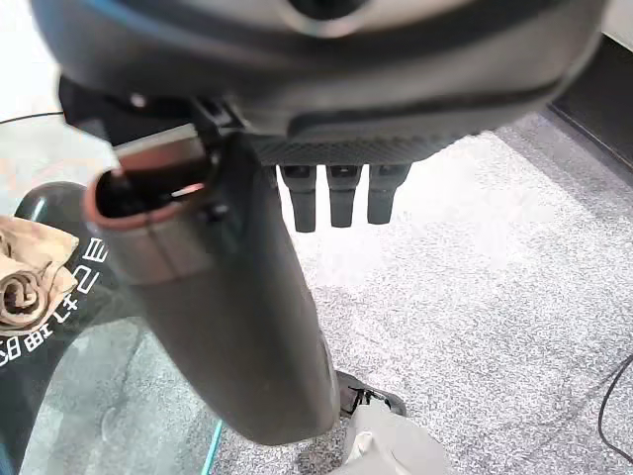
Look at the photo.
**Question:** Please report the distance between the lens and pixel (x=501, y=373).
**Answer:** ~59.5 centimetres

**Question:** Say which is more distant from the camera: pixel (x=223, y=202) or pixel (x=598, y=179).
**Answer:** pixel (x=598, y=179)

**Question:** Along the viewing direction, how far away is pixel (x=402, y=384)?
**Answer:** ~59.0 centimetres

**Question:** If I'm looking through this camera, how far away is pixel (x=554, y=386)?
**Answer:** ~59.6 centimetres

